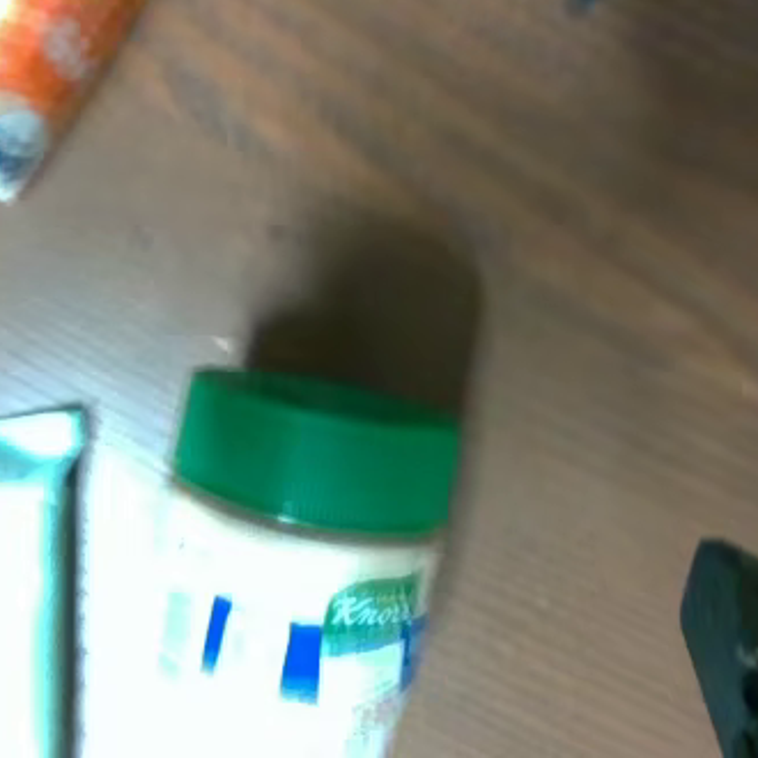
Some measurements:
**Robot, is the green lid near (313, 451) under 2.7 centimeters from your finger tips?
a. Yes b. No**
b.

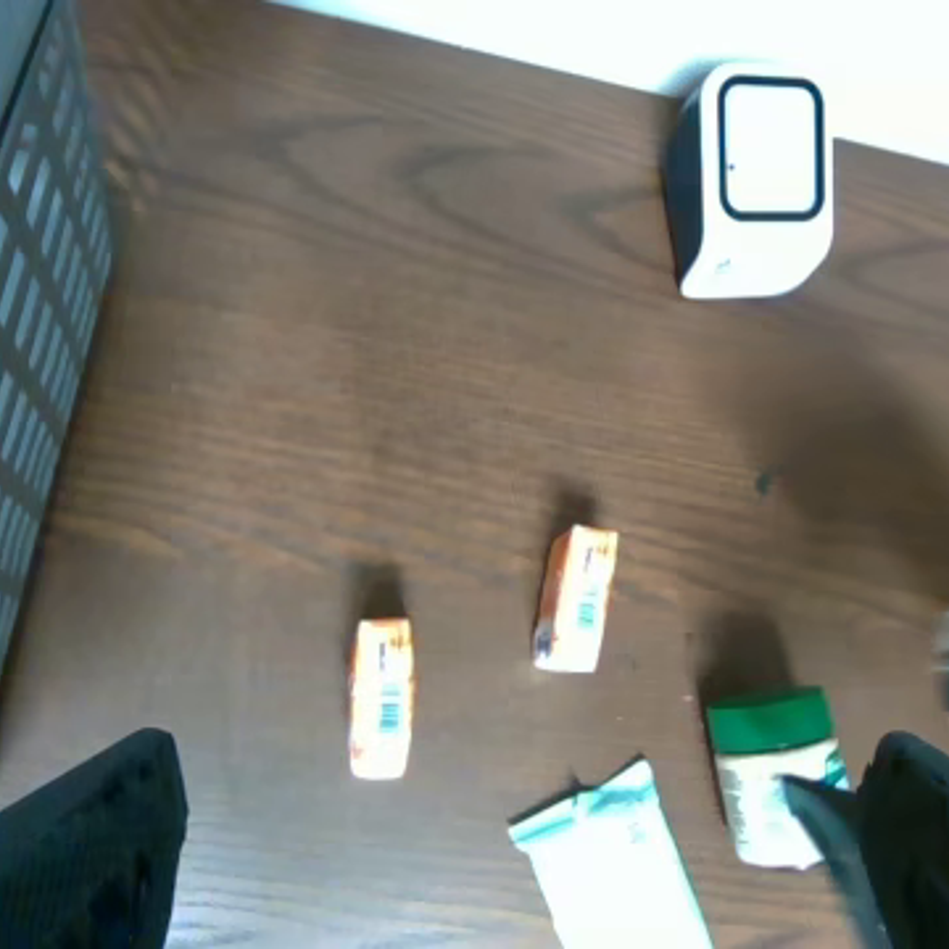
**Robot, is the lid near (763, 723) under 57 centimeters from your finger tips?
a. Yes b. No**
a.

